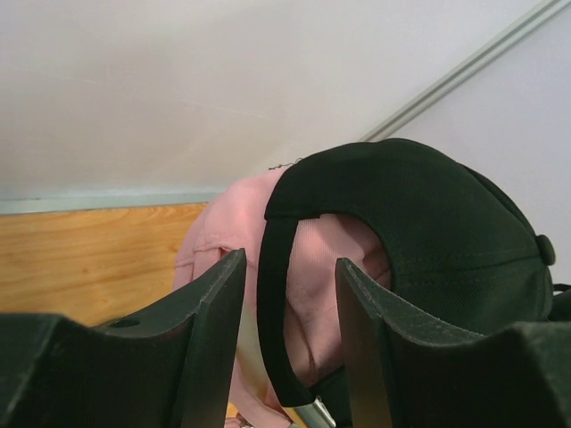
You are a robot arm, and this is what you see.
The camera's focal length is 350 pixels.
Approach-axis distance from fingertips to the pink hat, please.
a: 4 cm
b: 2 cm
a

Do we move right or left to line up with the pink hat?
a: right
b: left
b

